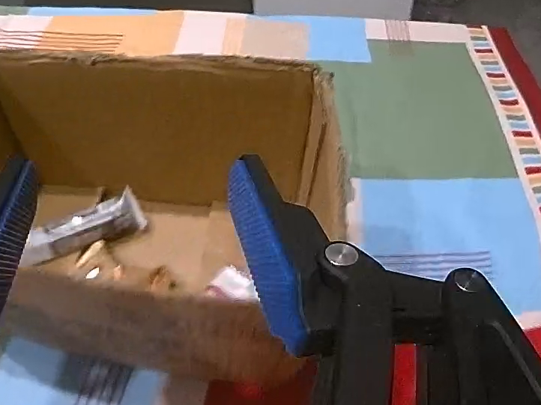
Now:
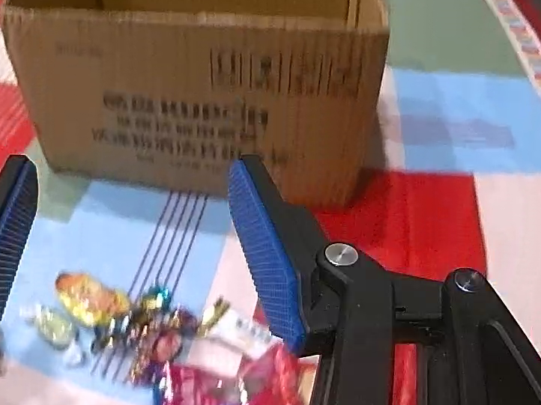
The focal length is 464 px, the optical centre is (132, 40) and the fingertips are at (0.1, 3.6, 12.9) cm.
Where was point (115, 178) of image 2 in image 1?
[34, 337]
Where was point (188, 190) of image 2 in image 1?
[111, 360]
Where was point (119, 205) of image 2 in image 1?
[39, 370]
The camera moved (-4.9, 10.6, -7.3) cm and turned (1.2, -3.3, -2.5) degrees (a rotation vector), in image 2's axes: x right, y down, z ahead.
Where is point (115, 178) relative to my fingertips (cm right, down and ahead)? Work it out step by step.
In image 1: (34, 337)
Lens distortion: too large to triangulate
Estimated depth: about 33.6 cm
Right of the camera: about -1.3 cm
Down from the camera: about 10.4 cm
Offset = (right, down, depth) - fingertips = (-1.3, 10.4, 33.6) - (0.1, 3.6, 12.9) = (-1.4, 6.8, 20.7) cm
Would the fingertips close on that exact spot? no
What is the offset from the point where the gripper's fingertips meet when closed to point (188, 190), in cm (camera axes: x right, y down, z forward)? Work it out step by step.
In image 1: (111, 360)
Lens distortion: too large to triangulate
Estimated depth: about 31.7 cm
Right of the camera: about 4.0 cm
Down from the camera: about 10.7 cm
Offset = (right, down, depth) - fingertips = (4.0, 10.7, 31.7) - (0.1, 3.6, 12.9) = (3.9, 7.1, 18.8) cm
Would the fingertips close on that exact spot? no
